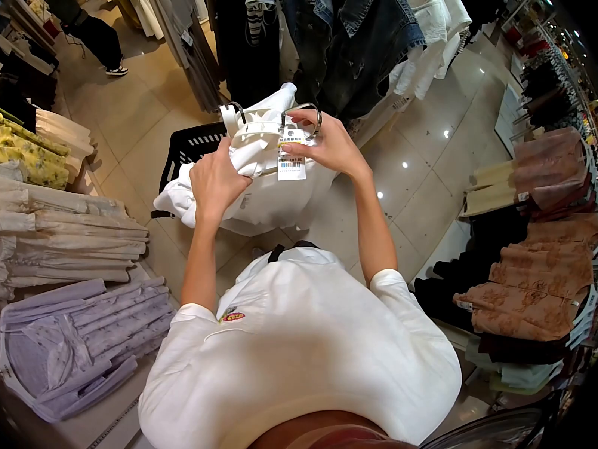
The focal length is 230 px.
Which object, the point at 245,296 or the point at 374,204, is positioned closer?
the point at 374,204

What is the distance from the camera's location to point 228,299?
1.356 ft

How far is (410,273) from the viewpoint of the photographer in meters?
1.57

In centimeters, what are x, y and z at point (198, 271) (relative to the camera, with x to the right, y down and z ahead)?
(-16.2, 7.8, 34.2)

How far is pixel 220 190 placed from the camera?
0.32 m

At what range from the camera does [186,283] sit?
0.35 metres

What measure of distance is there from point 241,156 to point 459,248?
1.84m

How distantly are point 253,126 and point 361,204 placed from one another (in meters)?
0.21

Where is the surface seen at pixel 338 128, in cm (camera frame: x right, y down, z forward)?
(6.3, -14.4, 32.3)

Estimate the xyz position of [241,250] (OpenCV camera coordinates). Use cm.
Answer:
(-35.5, 16.2, 138.8)

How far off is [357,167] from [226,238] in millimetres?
1107

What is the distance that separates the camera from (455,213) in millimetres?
1512

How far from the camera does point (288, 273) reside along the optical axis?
0.40 metres

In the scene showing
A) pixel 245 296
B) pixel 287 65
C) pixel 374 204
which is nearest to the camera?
pixel 374 204

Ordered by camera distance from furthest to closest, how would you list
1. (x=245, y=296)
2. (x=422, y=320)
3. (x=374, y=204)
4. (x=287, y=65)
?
1. (x=287, y=65)
2. (x=245, y=296)
3. (x=374, y=204)
4. (x=422, y=320)

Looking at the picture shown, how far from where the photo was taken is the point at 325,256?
59.2 centimetres

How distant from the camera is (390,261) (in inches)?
15.15

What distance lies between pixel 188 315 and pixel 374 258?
331 millimetres

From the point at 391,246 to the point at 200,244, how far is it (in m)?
0.32

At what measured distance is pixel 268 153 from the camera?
374 mm

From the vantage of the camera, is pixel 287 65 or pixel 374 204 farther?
pixel 287 65

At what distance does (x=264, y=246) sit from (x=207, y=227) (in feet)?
3.57
